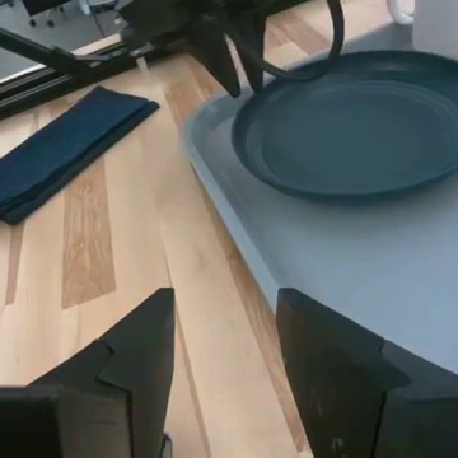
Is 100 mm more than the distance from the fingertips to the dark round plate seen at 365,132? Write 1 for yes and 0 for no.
0
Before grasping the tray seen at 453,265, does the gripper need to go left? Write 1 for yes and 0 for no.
0
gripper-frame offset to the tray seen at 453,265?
152 mm right; 52 mm down; 135 mm forward
